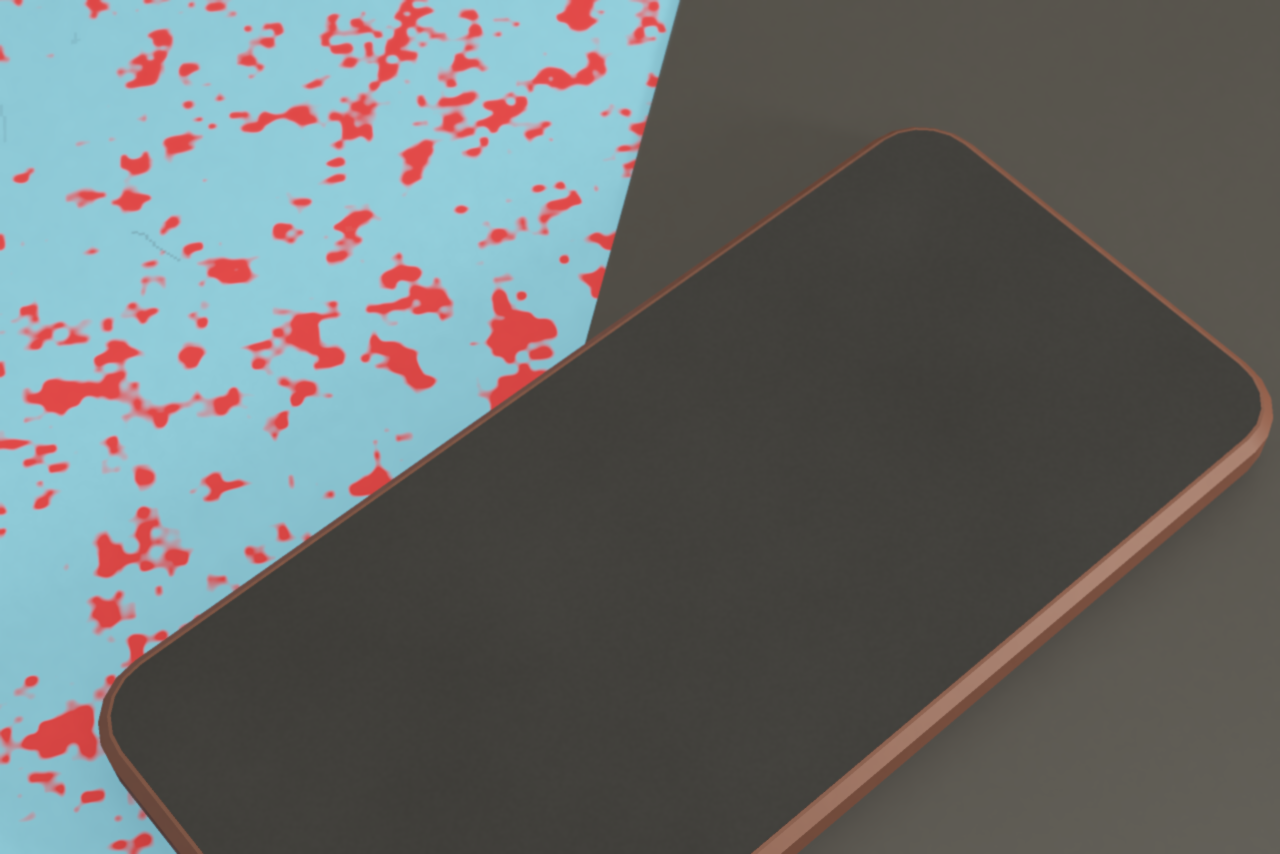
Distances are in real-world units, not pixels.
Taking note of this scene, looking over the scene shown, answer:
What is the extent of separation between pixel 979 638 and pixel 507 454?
0.069 meters

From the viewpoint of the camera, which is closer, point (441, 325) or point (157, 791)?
point (157, 791)

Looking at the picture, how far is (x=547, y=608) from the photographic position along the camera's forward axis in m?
0.281

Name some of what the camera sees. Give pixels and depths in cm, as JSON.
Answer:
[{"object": "phone", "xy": [711, 546], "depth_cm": 28.6}]

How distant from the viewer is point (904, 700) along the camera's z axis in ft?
0.897

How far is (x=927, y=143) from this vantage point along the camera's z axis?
12.76 inches

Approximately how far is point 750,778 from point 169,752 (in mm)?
74

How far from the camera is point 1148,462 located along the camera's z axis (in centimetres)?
29.2

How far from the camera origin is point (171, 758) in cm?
27.1

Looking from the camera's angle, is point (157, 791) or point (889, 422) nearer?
point (157, 791)

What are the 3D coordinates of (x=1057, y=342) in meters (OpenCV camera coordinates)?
(0.059, -0.012, 0.304)

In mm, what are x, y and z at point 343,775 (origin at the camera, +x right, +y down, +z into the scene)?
(-37, 44, 269)

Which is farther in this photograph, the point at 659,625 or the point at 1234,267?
the point at 1234,267

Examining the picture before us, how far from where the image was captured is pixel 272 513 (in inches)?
11.82

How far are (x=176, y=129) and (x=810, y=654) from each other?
0.452ft

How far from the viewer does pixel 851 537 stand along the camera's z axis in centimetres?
28.7

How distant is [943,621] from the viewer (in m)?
0.280

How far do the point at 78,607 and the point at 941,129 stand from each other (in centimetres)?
15.0
